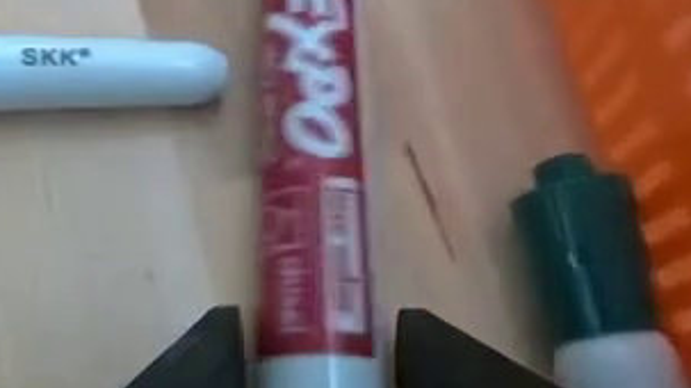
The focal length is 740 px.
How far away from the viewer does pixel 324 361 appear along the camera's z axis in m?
0.095

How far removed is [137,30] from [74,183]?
0.096 ft

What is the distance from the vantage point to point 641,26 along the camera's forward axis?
11.1 centimetres

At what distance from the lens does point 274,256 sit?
10.1cm

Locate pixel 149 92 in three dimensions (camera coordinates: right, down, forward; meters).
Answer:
(-0.031, -0.016, 0.113)

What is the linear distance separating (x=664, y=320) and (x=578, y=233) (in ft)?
0.075

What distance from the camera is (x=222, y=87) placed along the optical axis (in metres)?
0.118

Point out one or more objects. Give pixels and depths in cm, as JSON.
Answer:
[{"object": "red Expo marker", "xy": [313, 135], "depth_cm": 10.5}]

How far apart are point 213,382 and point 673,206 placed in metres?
0.072

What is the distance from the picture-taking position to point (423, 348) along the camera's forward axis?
94 mm

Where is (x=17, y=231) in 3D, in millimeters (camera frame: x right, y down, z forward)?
(-50, 6, 106)

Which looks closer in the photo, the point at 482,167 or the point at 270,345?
the point at 270,345

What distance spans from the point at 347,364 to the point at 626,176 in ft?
0.189

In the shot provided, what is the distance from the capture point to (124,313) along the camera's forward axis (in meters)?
0.106

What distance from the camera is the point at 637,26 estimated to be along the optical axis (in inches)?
4.41

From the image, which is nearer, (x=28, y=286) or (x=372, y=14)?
(x=28, y=286)

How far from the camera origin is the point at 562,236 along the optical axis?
0.366 ft

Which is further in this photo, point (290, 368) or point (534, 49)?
point (534, 49)
